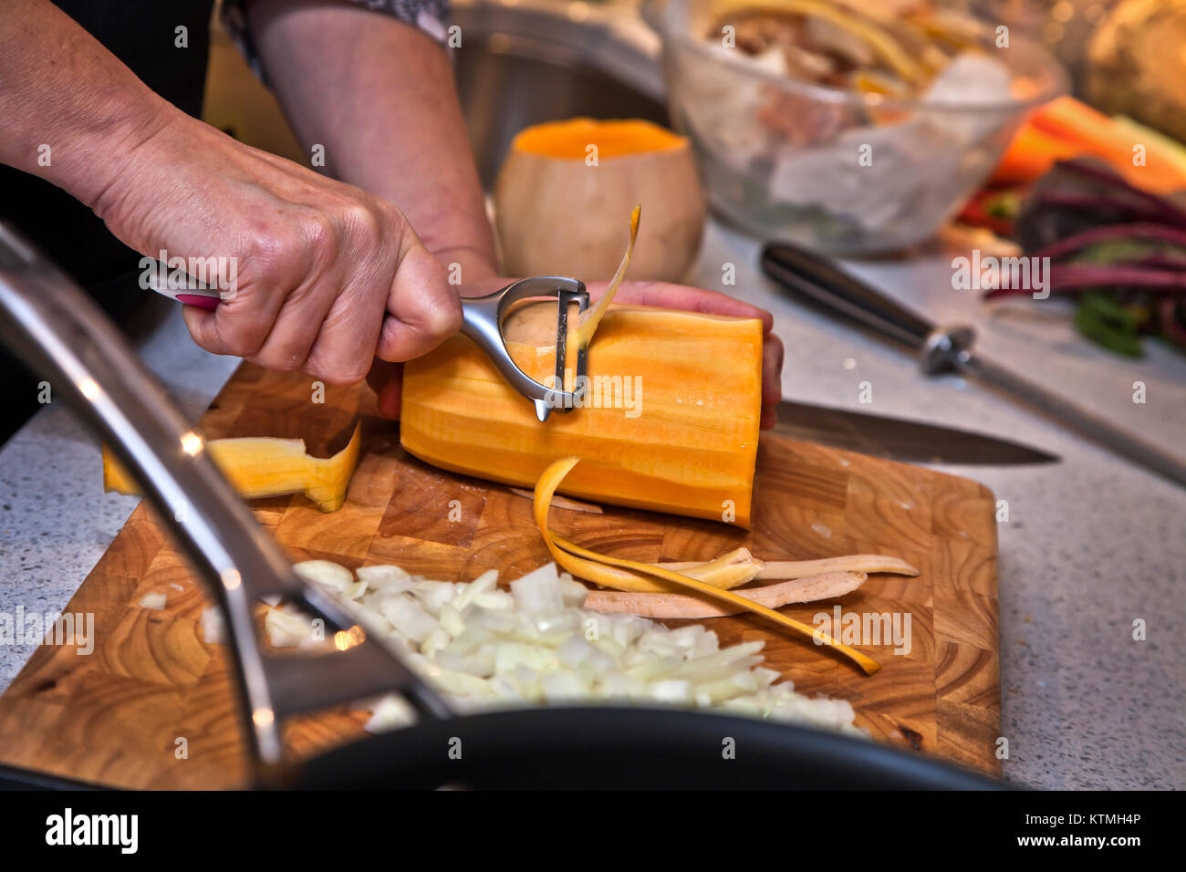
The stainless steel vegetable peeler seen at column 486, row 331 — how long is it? 6.0 inches or so.
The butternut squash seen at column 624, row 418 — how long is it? 4.9 inches or so.
